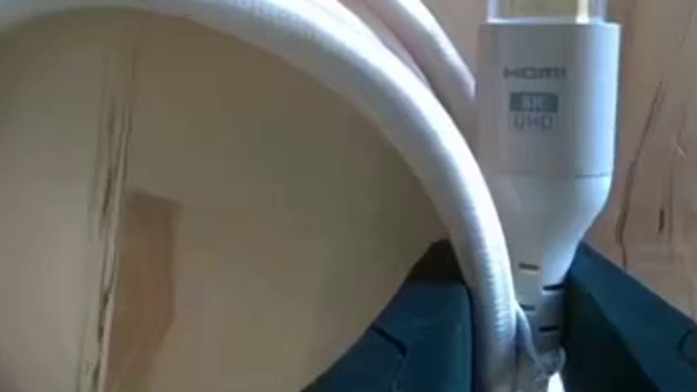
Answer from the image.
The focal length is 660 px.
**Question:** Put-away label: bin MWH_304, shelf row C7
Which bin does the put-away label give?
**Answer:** MWH_304

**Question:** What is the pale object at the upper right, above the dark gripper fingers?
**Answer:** an HDMI connector

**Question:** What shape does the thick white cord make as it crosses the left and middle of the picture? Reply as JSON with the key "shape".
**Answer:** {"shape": "arc"}

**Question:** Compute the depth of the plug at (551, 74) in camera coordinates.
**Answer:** Around 8.3 centimeters.

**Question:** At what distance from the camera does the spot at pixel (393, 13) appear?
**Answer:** The spot at pixel (393, 13) sits about 10.1 centimeters away.

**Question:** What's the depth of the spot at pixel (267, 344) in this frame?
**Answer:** Estimated at 12.8 centimeters.

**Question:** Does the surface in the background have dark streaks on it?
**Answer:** Yes, the background surface has dark streaks on it.

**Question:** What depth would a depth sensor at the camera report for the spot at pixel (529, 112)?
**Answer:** 8.5 centimeters, roughly.

